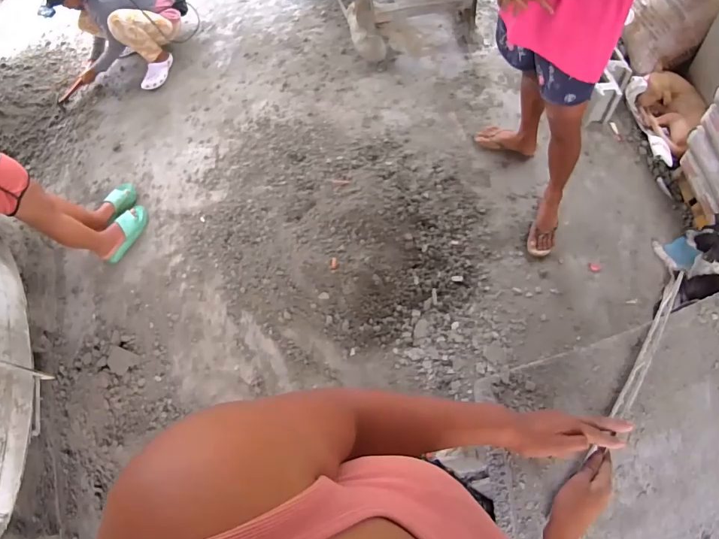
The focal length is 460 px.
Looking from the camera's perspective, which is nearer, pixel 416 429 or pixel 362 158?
pixel 416 429

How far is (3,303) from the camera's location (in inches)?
35.08

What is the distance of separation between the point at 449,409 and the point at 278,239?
1142 millimetres

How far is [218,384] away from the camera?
139.3 centimetres

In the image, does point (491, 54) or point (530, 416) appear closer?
point (530, 416)

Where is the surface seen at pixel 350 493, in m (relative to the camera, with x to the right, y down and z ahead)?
(-0.001, 0.132, 0.251)

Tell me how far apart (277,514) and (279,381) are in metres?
1.265

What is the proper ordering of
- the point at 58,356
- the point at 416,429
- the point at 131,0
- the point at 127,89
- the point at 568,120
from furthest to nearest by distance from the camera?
the point at 127,89 > the point at 131,0 > the point at 58,356 > the point at 568,120 > the point at 416,429

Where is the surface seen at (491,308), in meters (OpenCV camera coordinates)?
(0.435, 0.126, 1.466)

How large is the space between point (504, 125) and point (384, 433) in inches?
59.84

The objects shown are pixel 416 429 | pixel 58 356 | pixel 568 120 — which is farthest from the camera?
pixel 58 356

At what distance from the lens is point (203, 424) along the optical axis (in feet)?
0.731

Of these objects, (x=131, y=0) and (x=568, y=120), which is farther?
(x=131, y=0)

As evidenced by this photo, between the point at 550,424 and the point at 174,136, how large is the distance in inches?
69.77

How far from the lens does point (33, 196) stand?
1092 millimetres

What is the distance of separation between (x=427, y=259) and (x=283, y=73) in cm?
104.2

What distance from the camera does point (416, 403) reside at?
44.9 centimetres

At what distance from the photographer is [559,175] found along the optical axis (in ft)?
4.368

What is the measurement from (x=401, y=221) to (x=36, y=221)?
1.173 m

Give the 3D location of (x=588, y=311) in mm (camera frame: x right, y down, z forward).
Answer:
(789, 143, 1444)

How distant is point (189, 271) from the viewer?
1547 mm

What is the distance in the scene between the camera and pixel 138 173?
173.6 cm

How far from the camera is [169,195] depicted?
1.672m
